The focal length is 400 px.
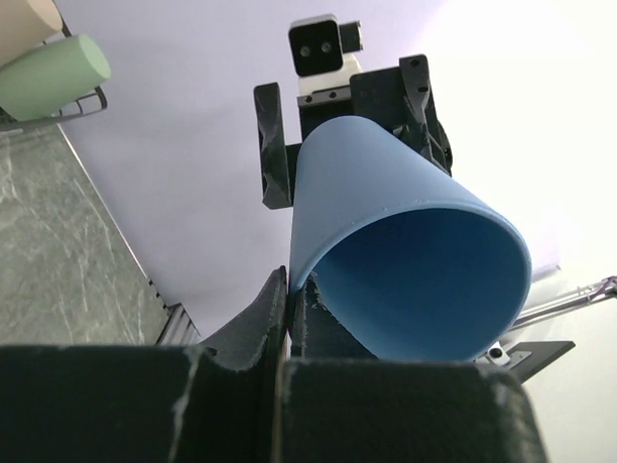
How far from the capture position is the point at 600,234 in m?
0.867

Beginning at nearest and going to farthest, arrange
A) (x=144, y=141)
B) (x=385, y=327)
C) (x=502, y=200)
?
(x=385, y=327), (x=144, y=141), (x=502, y=200)

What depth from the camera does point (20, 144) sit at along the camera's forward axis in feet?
1.820

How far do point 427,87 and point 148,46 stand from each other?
0.584 m

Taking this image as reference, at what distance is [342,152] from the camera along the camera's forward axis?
6.55 inches

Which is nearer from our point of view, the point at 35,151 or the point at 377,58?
the point at 35,151

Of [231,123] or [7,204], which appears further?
[231,123]

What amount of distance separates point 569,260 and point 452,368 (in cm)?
103.5

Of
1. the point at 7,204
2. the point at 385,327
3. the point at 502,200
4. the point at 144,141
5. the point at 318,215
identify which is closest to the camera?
the point at 318,215

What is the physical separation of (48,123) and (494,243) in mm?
611

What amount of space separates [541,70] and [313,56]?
620 mm

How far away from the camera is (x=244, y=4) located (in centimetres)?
66.8

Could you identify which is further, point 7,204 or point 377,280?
point 7,204

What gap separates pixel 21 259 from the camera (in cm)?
48.5

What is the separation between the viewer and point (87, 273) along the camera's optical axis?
59.7 centimetres

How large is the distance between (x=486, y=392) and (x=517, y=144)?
0.873m

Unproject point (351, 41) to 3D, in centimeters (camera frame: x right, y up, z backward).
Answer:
(3.5, 15.6, -32.4)

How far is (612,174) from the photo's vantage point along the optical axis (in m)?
0.820

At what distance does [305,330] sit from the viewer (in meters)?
0.090

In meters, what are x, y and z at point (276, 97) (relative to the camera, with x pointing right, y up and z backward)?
(-0.025, 0.104, -0.308)

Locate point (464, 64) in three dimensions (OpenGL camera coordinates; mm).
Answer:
(287, 309, -721)

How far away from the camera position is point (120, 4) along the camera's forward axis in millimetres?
660

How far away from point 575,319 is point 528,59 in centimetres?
64.0
